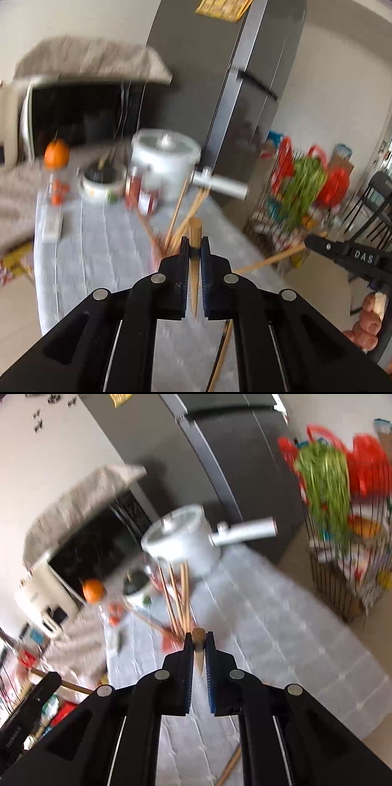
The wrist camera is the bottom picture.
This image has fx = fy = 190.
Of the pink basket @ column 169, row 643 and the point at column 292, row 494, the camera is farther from the point at column 292, row 494.
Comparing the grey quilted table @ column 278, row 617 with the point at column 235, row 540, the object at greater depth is the point at column 235, row 540.
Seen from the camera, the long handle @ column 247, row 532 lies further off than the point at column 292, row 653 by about 19 centimeters.
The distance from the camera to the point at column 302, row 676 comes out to 27 centimeters.
